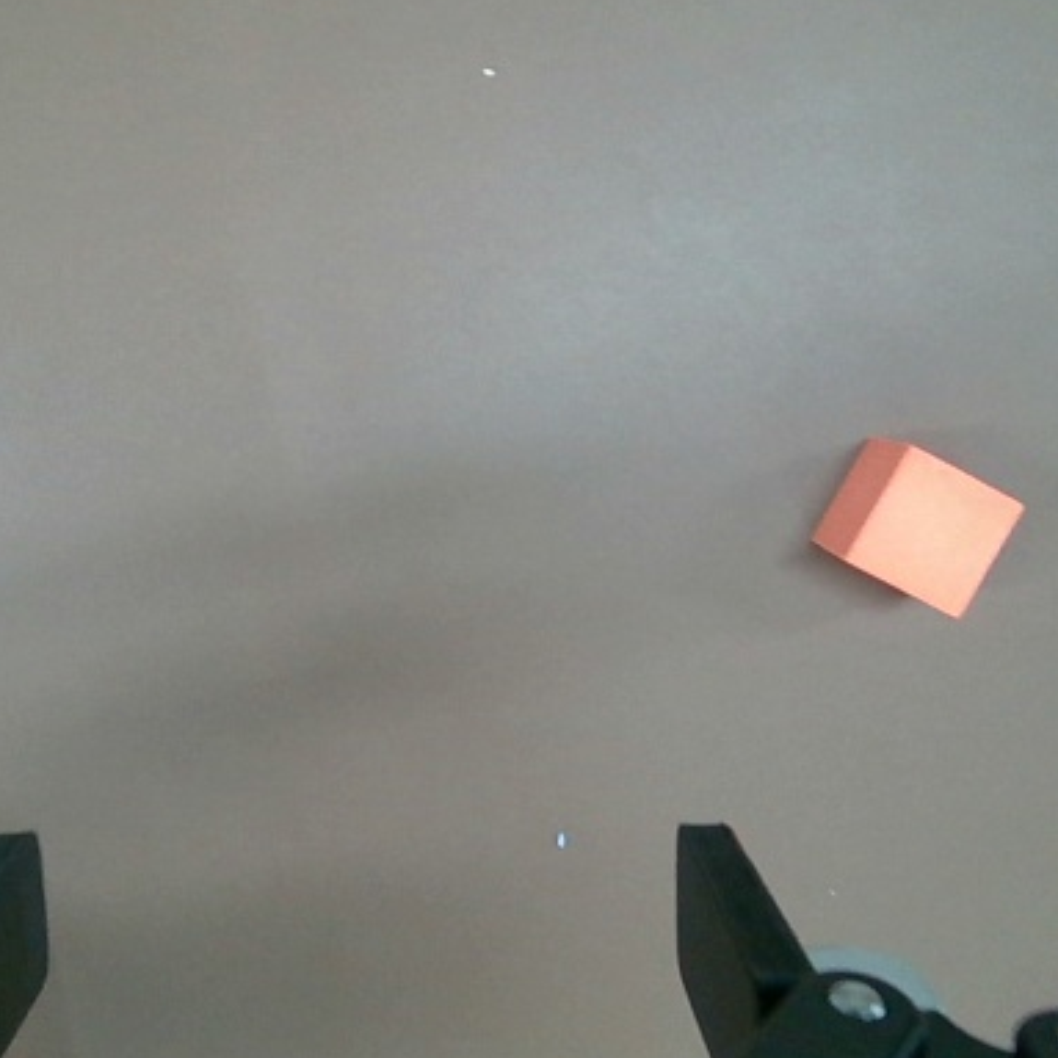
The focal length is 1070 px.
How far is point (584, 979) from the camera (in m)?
0.579
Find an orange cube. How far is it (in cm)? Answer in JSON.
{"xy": [918, 523], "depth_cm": 49.0}
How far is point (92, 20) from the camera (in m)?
0.562
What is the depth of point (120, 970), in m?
0.600
